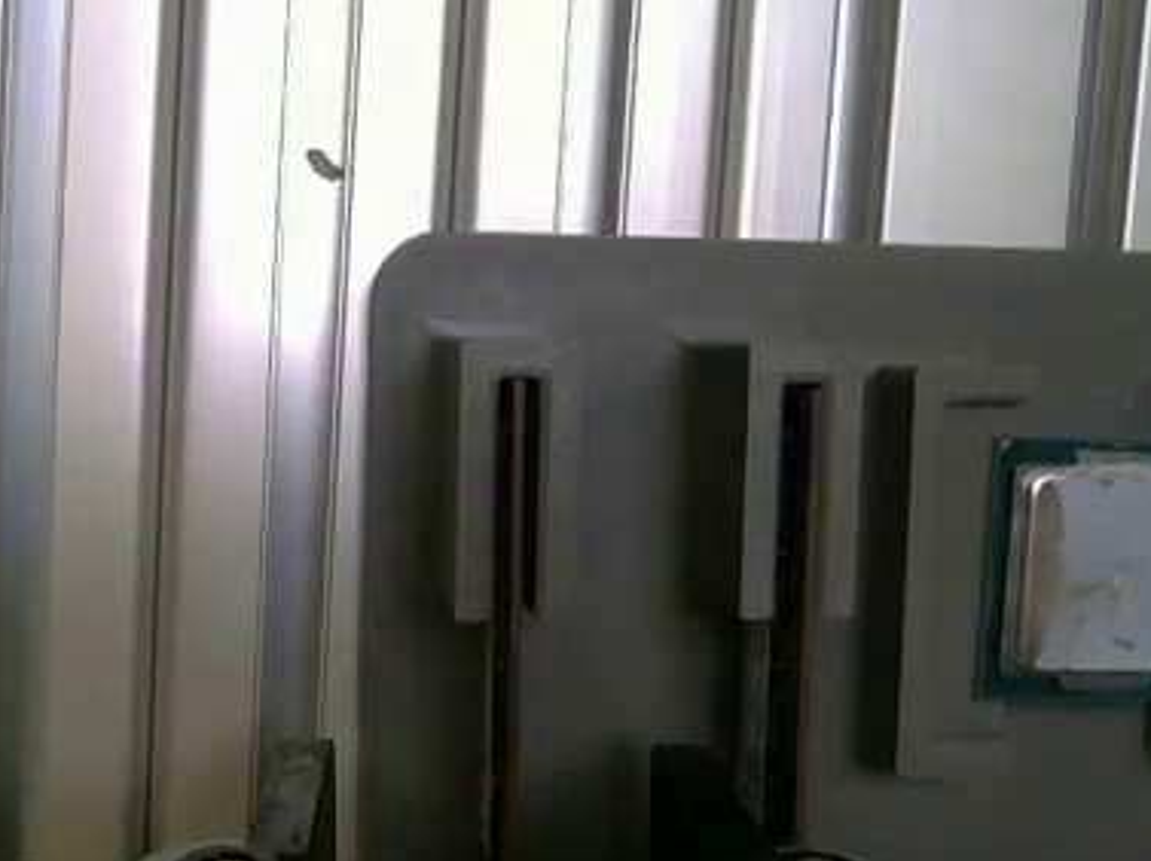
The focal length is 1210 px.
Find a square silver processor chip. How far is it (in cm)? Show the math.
Pixel: (1115, 532)
Endpoints: (1104, 685), (1123, 454)
Apparent span = sqrt((1123 - 1104)**2 + (685 - 454)**2) = 232 px
Actual span ~ 3.3 cm
Depth = focal length * actual span / apparent span = 1210 * 3.3 / 232 = 17.2 cm
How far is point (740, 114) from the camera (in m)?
0.176
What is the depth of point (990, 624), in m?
0.168
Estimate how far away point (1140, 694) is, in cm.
17.3
